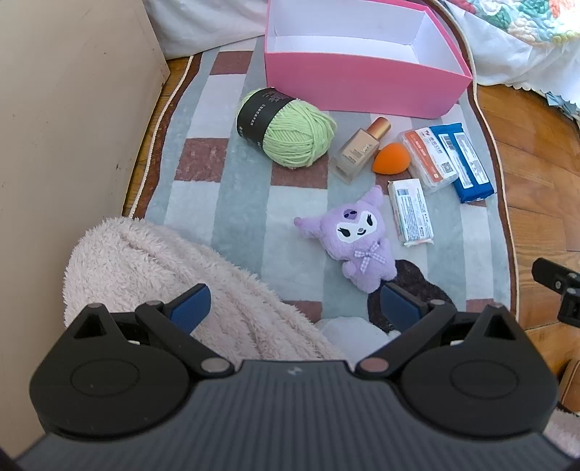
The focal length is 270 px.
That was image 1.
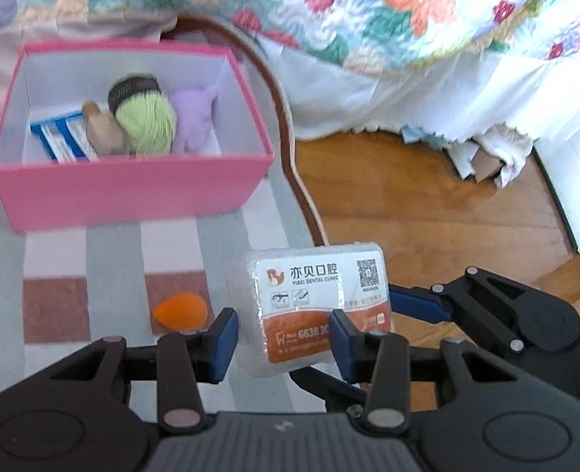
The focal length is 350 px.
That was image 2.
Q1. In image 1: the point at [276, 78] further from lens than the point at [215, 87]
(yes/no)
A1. no

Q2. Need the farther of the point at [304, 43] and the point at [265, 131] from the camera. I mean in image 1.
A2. the point at [304, 43]

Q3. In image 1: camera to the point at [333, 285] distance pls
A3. 30.4 centimetres

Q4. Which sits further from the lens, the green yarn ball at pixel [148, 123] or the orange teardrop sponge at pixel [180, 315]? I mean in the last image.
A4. the green yarn ball

